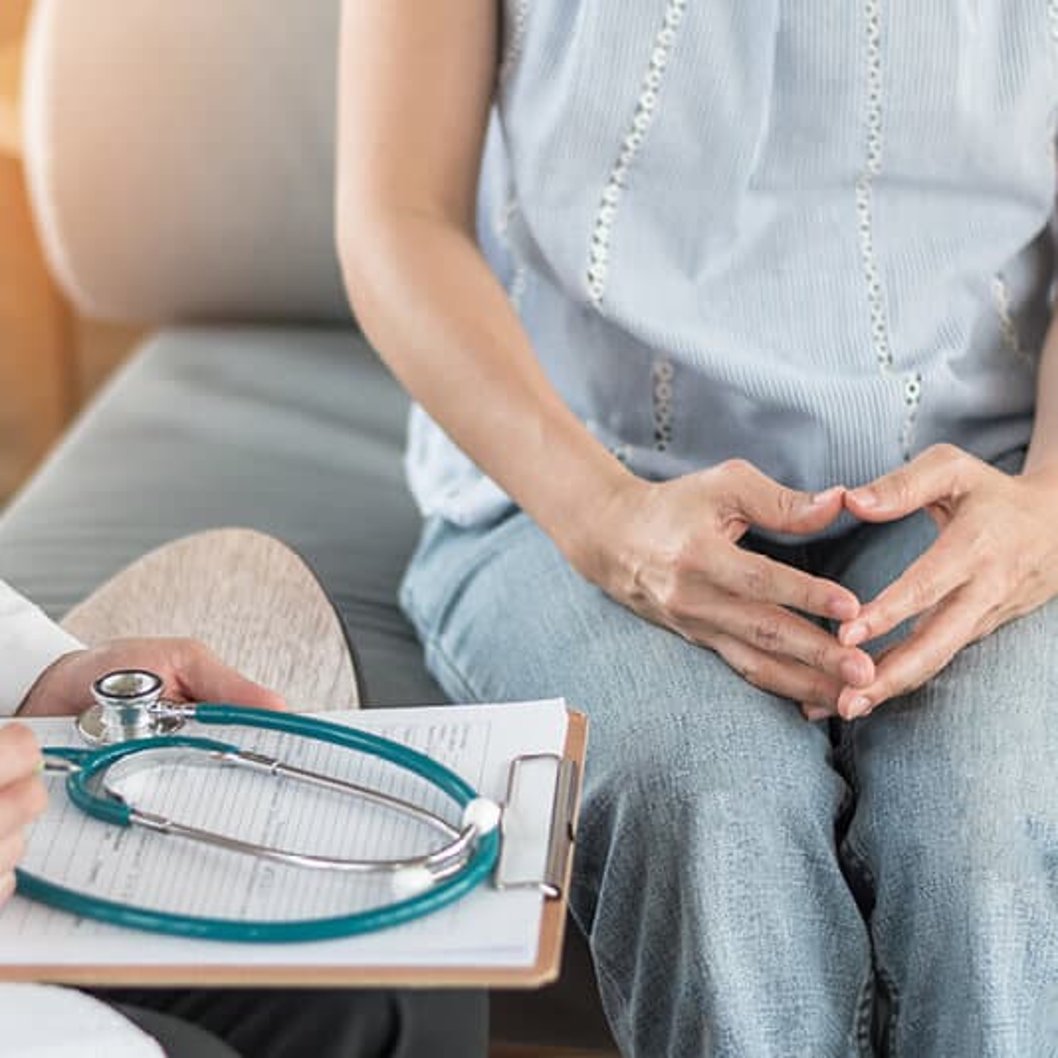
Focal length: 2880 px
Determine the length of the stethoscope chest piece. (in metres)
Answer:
0.05 m
